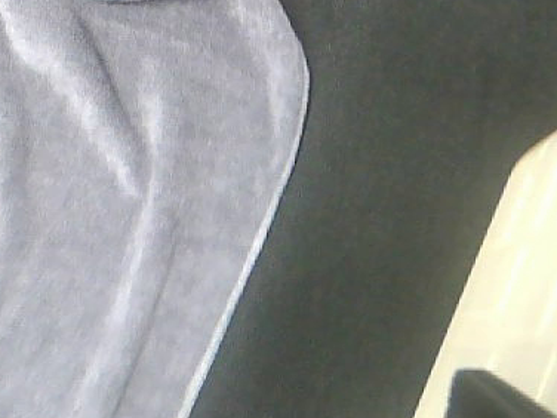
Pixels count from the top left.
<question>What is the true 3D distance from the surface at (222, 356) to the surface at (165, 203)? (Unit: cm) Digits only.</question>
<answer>8.2</answer>
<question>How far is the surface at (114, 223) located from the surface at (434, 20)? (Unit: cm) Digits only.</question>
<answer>19.8</answer>
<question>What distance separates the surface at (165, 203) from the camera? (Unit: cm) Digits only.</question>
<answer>37.0</answer>
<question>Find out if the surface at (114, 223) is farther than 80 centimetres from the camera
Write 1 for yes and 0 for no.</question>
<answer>0</answer>
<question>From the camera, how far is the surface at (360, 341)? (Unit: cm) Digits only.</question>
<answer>37.5</answer>
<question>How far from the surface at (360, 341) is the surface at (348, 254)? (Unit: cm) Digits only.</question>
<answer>4.4</answer>
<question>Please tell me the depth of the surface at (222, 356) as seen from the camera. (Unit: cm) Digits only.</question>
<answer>36.5</answer>
